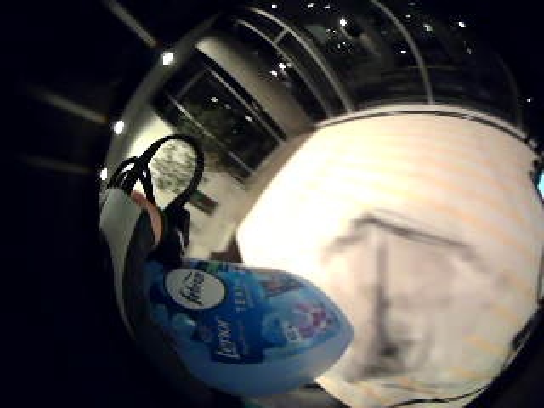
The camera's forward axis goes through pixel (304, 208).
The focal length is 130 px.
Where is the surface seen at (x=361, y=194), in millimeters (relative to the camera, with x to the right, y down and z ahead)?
(140, -34, 300)

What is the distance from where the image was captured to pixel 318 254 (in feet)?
0.91

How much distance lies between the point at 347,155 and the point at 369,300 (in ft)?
1.36

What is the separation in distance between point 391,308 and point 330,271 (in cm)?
13.4

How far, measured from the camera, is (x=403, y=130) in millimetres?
309

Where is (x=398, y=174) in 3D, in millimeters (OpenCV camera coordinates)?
(229, -83, 261)

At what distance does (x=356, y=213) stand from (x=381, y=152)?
8.60 inches

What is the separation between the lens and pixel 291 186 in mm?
526

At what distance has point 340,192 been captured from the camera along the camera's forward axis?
343 millimetres

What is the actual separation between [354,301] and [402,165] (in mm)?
326

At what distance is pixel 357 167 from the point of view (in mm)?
353

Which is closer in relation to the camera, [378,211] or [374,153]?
[378,211]

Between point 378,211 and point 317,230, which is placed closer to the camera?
point 378,211

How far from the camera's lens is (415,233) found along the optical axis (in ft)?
0.55

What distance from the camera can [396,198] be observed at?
239 mm

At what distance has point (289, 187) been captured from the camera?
0.53m

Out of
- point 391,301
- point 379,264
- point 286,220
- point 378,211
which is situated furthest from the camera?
point 286,220

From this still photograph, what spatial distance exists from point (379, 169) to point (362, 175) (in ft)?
0.17

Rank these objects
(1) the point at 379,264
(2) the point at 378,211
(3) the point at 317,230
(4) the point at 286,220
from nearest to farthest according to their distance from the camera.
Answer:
1. (1) the point at 379,264
2. (2) the point at 378,211
3. (3) the point at 317,230
4. (4) the point at 286,220

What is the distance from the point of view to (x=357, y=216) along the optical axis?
0.884 feet

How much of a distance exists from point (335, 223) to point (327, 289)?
0.15 m

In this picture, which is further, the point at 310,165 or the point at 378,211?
the point at 310,165

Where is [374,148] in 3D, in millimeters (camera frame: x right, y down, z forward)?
(222, -189, 349)
